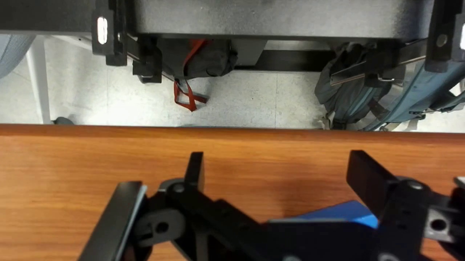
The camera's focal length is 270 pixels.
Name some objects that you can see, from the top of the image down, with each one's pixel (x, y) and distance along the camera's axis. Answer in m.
1. gray chair: [13, 48]; 0.519 m
2. black bag: [185, 59]; 0.752 m
3. gray backpack: [364, 104]; 0.686 m
4. blue box: [352, 211]; 0.202 m

